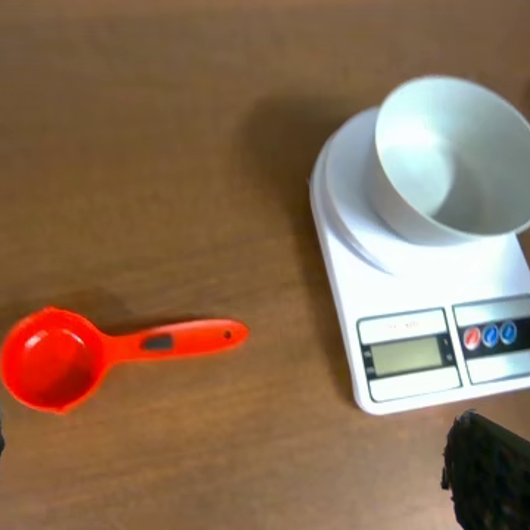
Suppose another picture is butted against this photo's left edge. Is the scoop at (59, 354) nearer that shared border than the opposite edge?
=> yes
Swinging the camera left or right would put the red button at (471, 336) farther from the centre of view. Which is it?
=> left
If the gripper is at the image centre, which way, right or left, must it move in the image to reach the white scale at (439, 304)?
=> right
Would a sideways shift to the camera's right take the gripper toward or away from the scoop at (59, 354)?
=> away from
